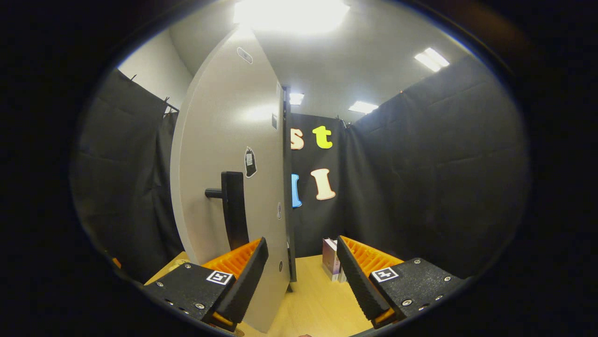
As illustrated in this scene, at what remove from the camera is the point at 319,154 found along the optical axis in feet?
3.84

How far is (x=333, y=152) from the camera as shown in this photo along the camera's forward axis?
1.21m

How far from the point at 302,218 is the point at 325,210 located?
0.19m

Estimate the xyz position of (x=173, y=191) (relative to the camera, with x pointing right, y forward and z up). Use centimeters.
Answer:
(-9.2, 7.9, -1.6)

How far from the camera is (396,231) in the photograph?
702 millimetres

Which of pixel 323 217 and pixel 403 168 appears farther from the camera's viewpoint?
pixel 323 217

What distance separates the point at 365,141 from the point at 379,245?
873mm

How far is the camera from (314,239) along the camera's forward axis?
96.2cm

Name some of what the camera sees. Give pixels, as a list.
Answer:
- door [224,140]

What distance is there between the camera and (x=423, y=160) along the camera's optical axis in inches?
22.90

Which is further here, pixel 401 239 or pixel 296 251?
pixel 296 251

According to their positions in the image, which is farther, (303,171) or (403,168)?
(303,171)

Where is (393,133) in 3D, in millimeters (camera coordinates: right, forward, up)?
(582, 783, 270)

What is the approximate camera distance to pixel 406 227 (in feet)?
2.10

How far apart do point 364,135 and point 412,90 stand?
567 millimetres

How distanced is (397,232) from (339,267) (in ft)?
1.56

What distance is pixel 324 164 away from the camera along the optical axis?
1151 millimetres

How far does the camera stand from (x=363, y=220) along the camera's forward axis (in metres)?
0.95
